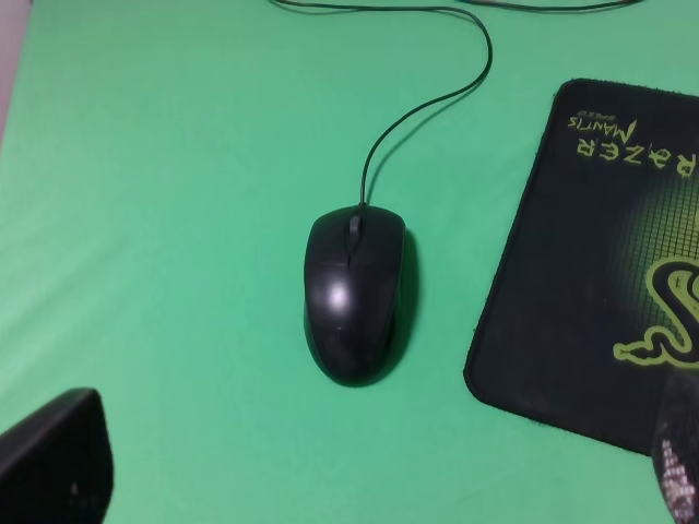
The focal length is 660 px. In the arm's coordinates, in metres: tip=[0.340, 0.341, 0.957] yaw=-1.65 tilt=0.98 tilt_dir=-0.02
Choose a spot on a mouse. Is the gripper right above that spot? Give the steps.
Mouse: pixel (354, 294)
Going straight down, the gripper lands: below the image
Gap right in the image ~ -0.021 m
Gap up in the image ~ 0.139 m
Image right, in the arm's axes = (cos(yaw), sin(yaw)) = (cos(-1.65), sin(-1.65)) = (-0.079, -0.997)
Image up, in the arm's axes = (-sin(yaw), cos(yaw)) = (0.997, -0.079)
Move = gap right * image right + gap up * image up = -0.021 * (-0.079, -0.997) + 0.139 * (0.997, -0.079) = (0.140, 0.010) m
New position = tip + move = (0.340, 0.341) + (0.140, 0.010) = (0.480, 0.351) m
Length of the move = sqrt(0.140**2 + 0.010**2) = 0.140 m
Lined up (within 0.02 m)? 0.140 >= 0.02, so no
